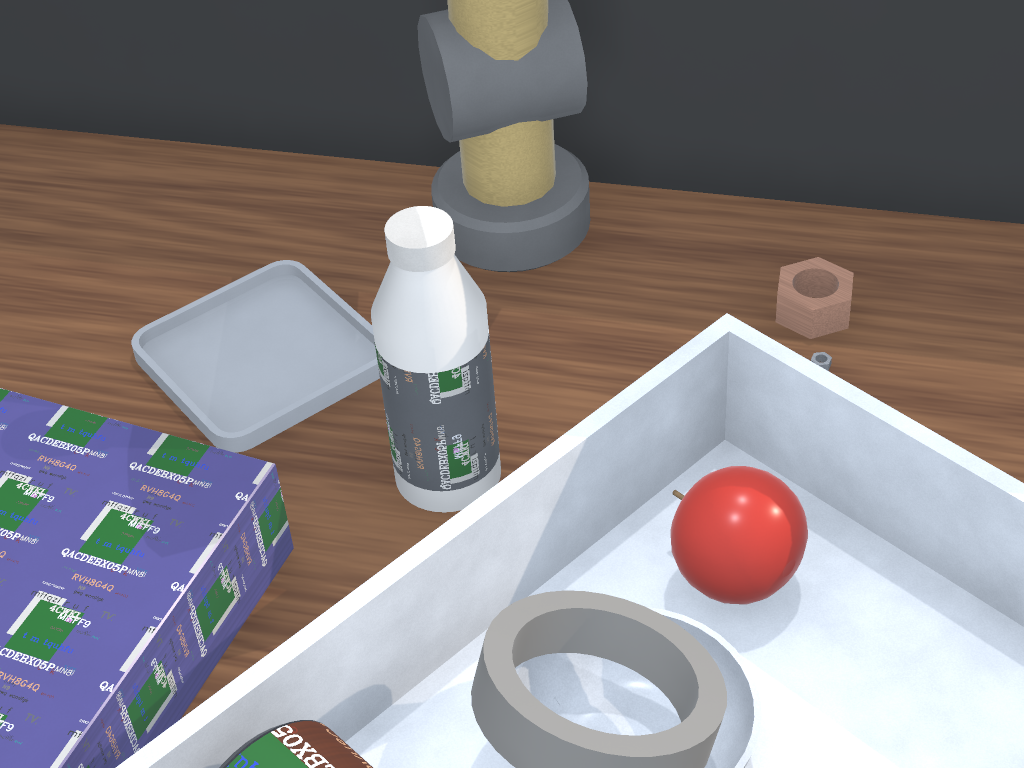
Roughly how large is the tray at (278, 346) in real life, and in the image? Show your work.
Actual size: about 11.0 cm
Edges: (172, 400), (353, 309)
Size in pixels = sqrt((353 - 172)^2 + (400 - 309)^2) = 203 px
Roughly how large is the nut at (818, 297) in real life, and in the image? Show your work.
Actual size: about 3.8 cm
Edges: (777, 295), (850, 300)
Size in pixels = sqrt((850 - 777)^2 + (300 - 295)^2) = 73 px
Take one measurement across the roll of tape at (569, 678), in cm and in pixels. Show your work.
Actual size: about 10.1 cm
Edges: (474, 678), (723, 678)
Size in pixels = 723 - 474 = 249 px
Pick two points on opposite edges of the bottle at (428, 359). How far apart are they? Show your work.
Actual size: about 5.2 cm
Edges: (378, 367), (490, 351)
Size in pixels = sqrt((490 - 378)^2 + (367 - 351)^2) = 113 px
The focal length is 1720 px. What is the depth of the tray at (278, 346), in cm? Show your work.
Depth = focal length * actual size / size in pixels = 1720 * 11.0 / 203 = 93.2 cm
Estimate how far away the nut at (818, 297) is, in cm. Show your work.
Depth = focal length * actual size / size in pixels = 1720 * 3.8 / 73 = 89.5 cm
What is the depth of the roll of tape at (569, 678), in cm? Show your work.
Depth = focal length * actual size / size in pixels = 1720 * 10.1 / 249 = 69.8 cm
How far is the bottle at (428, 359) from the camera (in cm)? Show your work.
Depth = focal length * actual size / size in pixels = 1720 * 5.2 / 113 = 79.2 cm
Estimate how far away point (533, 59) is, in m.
0.890
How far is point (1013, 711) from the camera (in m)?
0.729
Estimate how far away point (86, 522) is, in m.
0.762
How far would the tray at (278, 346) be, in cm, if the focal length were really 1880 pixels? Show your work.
Depth = focal length * actual size / size in pixels = 1880 * 11.0 / 203 = 101.9 cm
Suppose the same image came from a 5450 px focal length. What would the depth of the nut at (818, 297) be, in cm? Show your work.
Depth = focal length * actual size / size in pixels = 5450 * 3.8 / 73 = 283.7 cm
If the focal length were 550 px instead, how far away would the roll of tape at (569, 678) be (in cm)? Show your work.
Depth = focal length * actual size / size in pixels = 550 * 10.1 / 249 = 22.3 cm
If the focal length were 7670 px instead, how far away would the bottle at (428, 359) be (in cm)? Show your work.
Depth = focal length * actual size / size in pixels = 7670 * 5.2 / 113 = 353.0 cm
